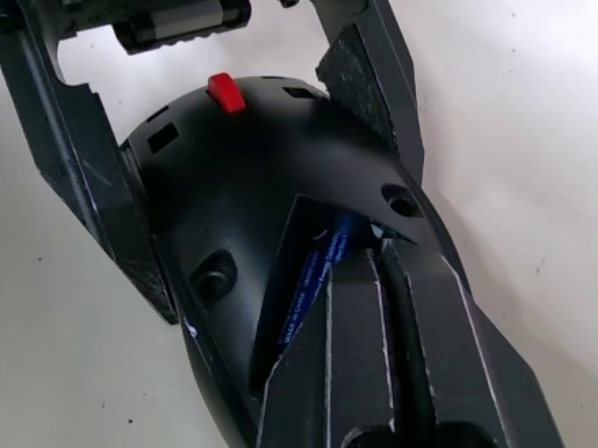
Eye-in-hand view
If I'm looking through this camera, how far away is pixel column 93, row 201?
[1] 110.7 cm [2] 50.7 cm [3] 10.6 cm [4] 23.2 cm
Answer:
3
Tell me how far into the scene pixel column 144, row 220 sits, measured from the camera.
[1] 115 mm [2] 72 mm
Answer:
1
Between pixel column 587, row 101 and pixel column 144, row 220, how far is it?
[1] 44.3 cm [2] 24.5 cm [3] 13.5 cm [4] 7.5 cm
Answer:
3
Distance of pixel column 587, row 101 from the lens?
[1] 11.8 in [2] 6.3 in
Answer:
2
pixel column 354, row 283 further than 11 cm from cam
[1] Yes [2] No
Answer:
2
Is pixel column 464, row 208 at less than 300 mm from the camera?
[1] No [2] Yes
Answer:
2
